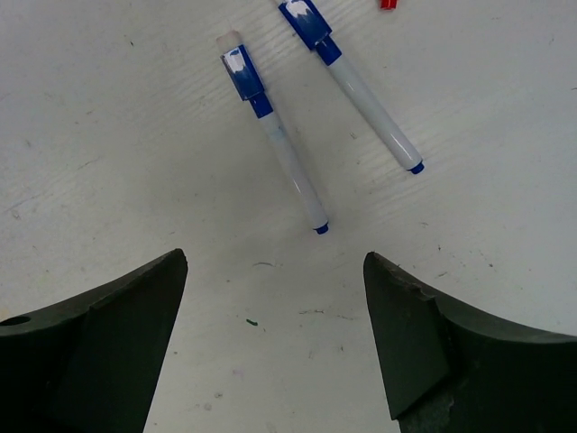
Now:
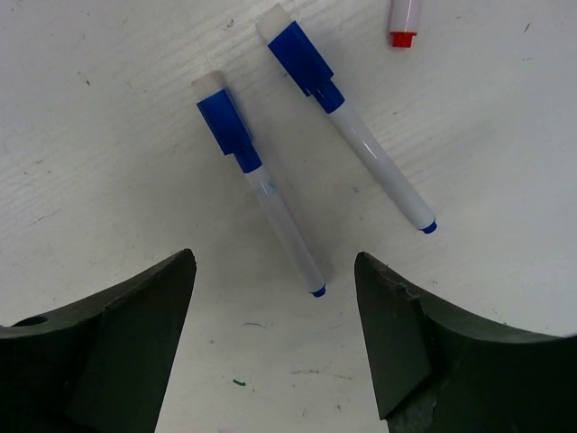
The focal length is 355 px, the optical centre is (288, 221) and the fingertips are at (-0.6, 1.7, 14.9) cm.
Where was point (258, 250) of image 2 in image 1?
[269, 191]
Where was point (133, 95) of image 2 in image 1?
[168, 54]
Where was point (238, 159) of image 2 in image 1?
[253, 105]
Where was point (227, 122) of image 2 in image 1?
[245, 72]
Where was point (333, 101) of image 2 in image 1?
[331, 54]
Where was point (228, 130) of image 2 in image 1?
[245, 79]
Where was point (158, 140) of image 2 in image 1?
[187, 92]
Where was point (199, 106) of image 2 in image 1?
[222, 59]
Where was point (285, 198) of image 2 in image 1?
[292, 143]
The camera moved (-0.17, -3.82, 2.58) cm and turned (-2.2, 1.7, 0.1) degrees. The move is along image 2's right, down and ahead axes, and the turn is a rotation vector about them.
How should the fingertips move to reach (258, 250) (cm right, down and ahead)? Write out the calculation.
Same point in image 1: (269, 191)
Lens distortion: small
With the camera's turn undone = (269, 191) rotated by (2.2, -1.7, -0.1) degrees = (258, 177)
Parallax in y = 177 - 250 = -73 px
Pixels from centre = 177 - 221 = -44 px
Depth = (focal length * move down - pixels from centre * move ahead) / parallax = (355 * (-3.82) - (-44) * 2.58) / (-73) = (-1356.1 - (-113.52)) / (-73) = -1242.58 / (-73) = 17.0 cm
Right of the camera = (x - centre x) * depth / focal length = (258 - 288) * 17.0 / 355 = -1.4 cm
Down from the camera = (y - centre y) * depth / focal length = (250 - 221) * 17.0 / 355 = 1.4 cm
From the fingertips = (right, down, depth) - fingertips = (-1.4, 1.4, 17.0) - (-0.6, 1.7, 14.9) = (-0.8, -0.3, 2.1) cm
Would closing now pinch that exact spot? no
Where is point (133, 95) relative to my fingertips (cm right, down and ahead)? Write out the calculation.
Same point in image 1: (168, 54)
Lens distortion: small
With the camera's turn undone = (168, 54) rotated by (2.2, -1.7, -0.1) degrees = (153, 35)
Parallax in y = 35 - 95 = -60 px
Pixels from centre = 35 - 221 = -186 px
Depth = (focal length * move down - pixels from centre * move ahead) / parallax = (355 * (-3.82) - (-186) * 2.58) / (-60) = (-1356.1 - (-479.88)) / (-60) = -876.22 / (-60) = 14.6 cm
Right of the camera = (x - centre x) * depth / focal length = (133 - 288) * 14.6 / 355 = -6.4 cm
Down from the camera = (y - centre y) * depth / focal length = (95 - 221) * 14.6 / 355 = -5.2 cm
From the fingertips = (right, down, depth) - fingertips = (-6.4, -5.2, 14.6) - (-0.6, 1.7, 14.9) = (-5.8, -6.9, -0.3) cm
Would closing now pinch that exact spot? no
